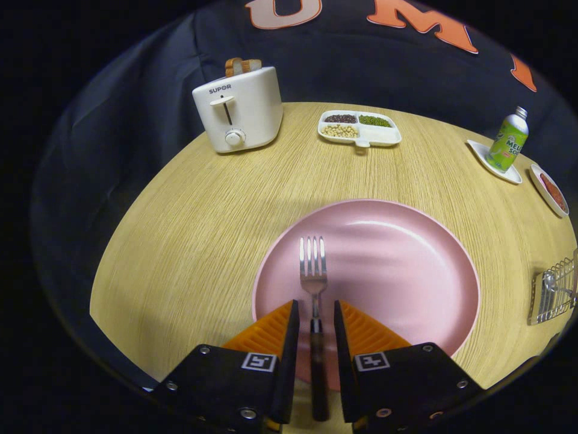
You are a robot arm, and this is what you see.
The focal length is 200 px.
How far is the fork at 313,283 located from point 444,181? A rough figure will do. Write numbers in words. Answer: twenty-seven centimetres
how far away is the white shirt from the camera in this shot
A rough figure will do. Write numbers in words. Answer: white shirt not found
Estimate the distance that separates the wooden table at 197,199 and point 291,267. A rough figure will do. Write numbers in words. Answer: nineteen centimetres
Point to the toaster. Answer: 238,108
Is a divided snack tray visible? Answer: yes
